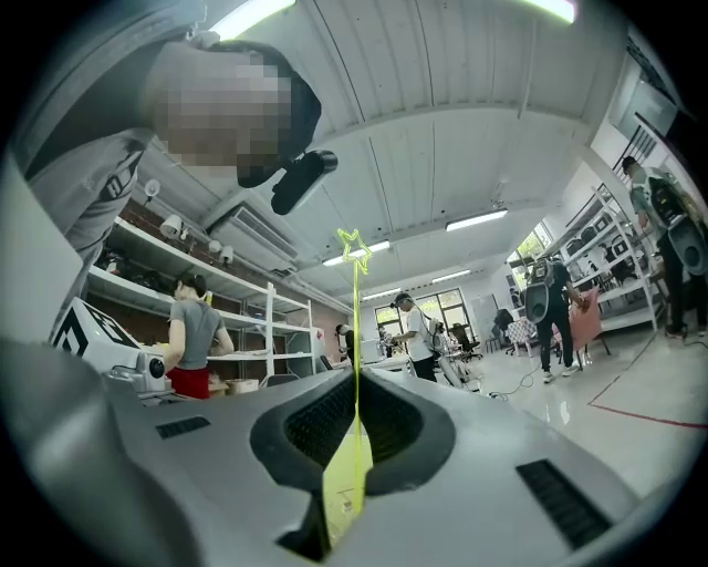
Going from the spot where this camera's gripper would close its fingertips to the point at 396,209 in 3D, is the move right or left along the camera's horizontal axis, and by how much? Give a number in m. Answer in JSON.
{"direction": "right", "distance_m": 0.650}

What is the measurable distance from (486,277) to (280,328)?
6.317 meters

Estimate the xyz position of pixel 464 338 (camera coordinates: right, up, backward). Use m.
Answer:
(3.426, -1.747, -4.741)

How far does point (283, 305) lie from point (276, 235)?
3.988 feet

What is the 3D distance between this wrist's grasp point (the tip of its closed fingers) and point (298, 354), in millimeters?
2836

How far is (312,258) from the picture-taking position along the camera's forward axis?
3570 millimetres

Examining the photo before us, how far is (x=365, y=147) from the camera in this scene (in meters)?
1.622

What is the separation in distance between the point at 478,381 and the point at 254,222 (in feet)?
14.958

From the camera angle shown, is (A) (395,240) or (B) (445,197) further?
(A) (395,240)

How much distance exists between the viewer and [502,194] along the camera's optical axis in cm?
232.6

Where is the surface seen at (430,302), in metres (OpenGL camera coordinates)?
(2.480, -0.631, -5.412)

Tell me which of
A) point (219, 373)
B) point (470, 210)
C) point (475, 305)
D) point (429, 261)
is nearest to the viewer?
point (219, 373)

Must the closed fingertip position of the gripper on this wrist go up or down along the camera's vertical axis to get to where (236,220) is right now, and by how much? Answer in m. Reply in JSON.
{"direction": "up", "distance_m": 0.901}

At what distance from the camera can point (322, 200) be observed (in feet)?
7.406

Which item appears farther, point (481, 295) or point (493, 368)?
point (481, 295)

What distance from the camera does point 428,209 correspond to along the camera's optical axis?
106.49 inches

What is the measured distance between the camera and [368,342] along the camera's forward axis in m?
1.959

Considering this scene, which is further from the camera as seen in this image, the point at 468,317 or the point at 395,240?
the point at 468,317

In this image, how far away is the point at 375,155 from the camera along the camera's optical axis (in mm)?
1727

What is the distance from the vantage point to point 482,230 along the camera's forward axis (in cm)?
332.6

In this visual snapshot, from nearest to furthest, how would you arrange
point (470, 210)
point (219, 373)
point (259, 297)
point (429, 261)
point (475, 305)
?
point (219, 373) → point (259, 297) → point (470, 210) → point (429, 261) → point (475, 305)

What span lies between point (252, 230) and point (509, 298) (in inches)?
283.73

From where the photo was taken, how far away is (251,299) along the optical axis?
238.3 centimetres

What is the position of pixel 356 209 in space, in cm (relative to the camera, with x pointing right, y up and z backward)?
(-2.4, 119.1, -252.6)

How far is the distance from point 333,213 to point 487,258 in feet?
16.255

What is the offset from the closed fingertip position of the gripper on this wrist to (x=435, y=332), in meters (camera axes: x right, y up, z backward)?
(0.858, -0.482, -1.604)

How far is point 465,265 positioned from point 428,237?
7.040ft
